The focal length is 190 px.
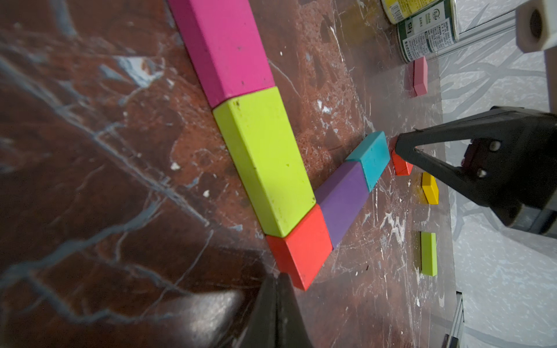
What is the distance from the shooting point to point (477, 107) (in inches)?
23.28

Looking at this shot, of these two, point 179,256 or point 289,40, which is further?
point 289,40

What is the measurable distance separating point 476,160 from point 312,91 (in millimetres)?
150

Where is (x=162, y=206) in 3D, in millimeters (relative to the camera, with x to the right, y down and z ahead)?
(-41, 11, 69)

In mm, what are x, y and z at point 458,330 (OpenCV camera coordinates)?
(481, 389, 514)

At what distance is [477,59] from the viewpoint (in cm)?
59.5

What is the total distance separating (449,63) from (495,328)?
764mm

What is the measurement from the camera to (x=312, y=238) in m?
0.10

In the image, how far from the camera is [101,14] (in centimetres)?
6.1

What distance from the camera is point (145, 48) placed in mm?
69

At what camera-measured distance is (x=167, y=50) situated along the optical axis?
7.3 cm

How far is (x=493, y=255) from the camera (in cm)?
55.9

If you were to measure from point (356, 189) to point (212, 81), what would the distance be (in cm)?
11.3

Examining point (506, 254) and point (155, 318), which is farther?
point (506, 254)

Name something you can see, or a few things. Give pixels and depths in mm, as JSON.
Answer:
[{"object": "red corner block", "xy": [301, 246], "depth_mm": 95}]

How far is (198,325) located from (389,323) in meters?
0.22

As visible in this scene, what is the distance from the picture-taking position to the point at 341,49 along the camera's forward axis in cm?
16.9

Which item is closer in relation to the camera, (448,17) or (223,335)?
(223,335)
